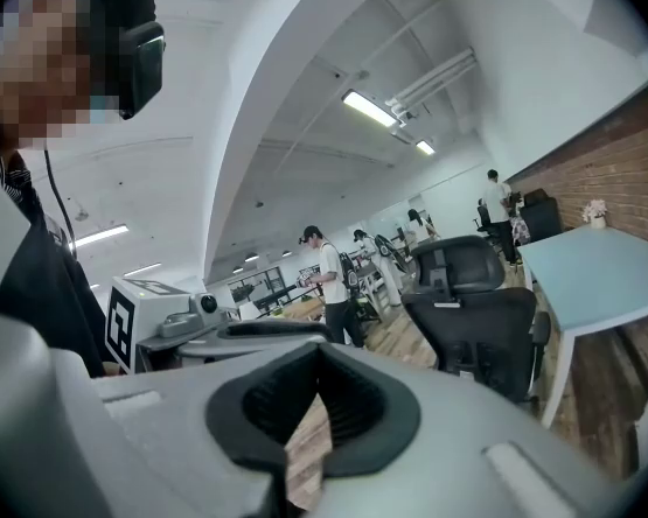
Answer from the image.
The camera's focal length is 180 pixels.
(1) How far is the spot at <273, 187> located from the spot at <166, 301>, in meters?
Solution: Close to 4.717 m.
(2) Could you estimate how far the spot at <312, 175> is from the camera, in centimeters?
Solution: Approximately 459.1 cm.
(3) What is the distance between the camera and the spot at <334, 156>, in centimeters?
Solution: 410.2 cm or so.
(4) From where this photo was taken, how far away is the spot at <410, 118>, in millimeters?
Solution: Somewhere near 2323 mm.
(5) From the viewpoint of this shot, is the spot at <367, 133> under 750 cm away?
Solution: Yes.
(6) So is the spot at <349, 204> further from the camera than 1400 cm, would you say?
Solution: No.
